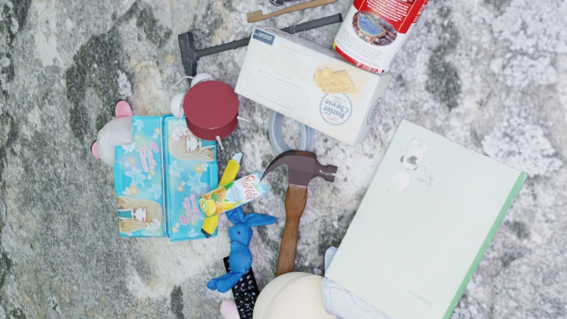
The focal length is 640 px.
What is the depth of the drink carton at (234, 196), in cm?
107.7
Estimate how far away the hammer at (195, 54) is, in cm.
102.3
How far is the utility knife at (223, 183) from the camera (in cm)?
111.4
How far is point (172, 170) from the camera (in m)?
1.095
